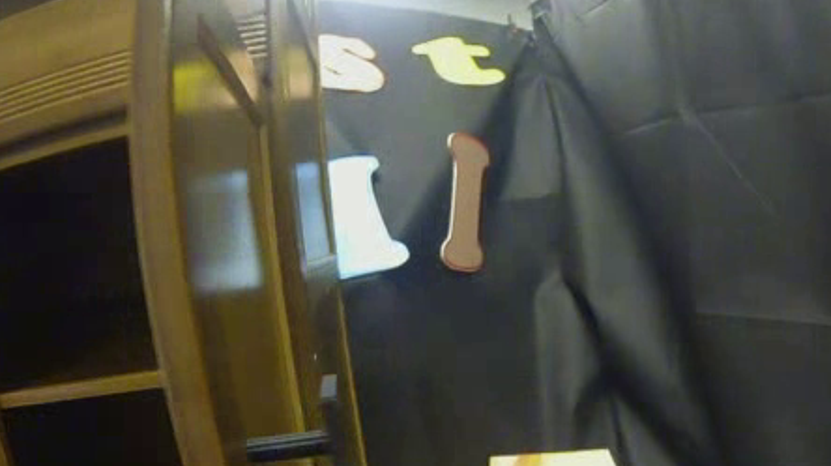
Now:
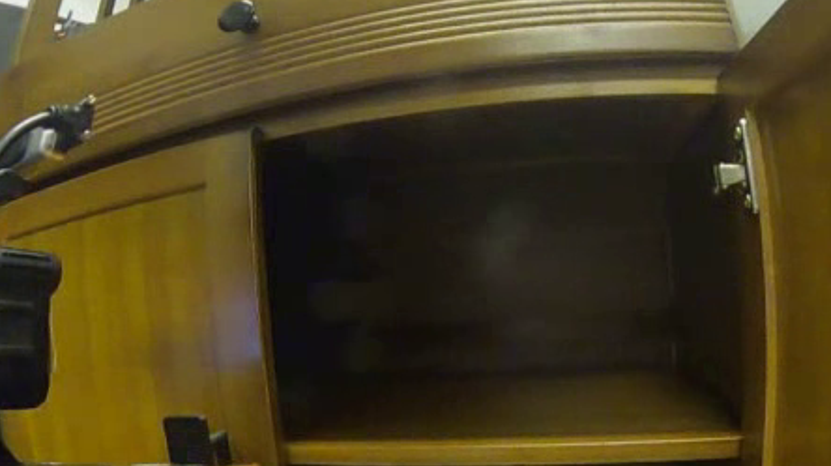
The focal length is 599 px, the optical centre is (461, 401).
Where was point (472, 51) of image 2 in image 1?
[90, 104]
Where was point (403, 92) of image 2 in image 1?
[42, 139]
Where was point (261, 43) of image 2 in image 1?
out of view
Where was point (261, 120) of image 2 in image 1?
out of view
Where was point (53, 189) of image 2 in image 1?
out of view
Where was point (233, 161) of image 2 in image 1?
out of view
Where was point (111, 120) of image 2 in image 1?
out of view
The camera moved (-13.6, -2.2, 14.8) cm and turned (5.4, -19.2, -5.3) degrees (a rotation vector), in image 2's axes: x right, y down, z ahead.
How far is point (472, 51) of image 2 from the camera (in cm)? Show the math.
Match in image 1: (90, 104)
Lens distortion: too large to triangulate
Depth: about 26.3 cm
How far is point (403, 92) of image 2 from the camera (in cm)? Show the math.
Match in image 1: (42, 139)
Lens distortion: too large to triangulate
Depth: about 28.4 cm
